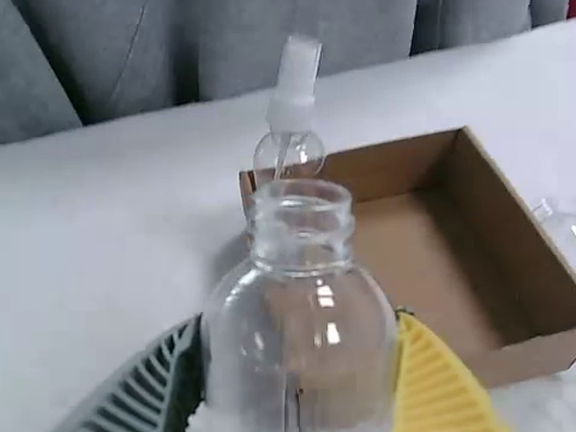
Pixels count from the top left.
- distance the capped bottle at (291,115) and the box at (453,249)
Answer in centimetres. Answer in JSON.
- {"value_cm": 15.6}
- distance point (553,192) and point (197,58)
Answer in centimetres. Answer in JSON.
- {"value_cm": 30.9}
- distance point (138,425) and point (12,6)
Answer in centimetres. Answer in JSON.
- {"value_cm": 42.5}
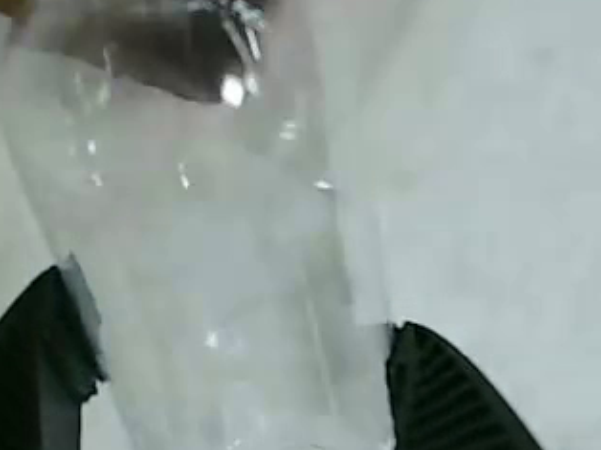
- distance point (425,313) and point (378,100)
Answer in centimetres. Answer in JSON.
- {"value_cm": 6.4}
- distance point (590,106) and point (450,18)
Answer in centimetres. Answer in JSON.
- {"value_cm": 4.7}
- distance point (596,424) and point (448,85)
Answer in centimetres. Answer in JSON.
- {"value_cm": 11.3}
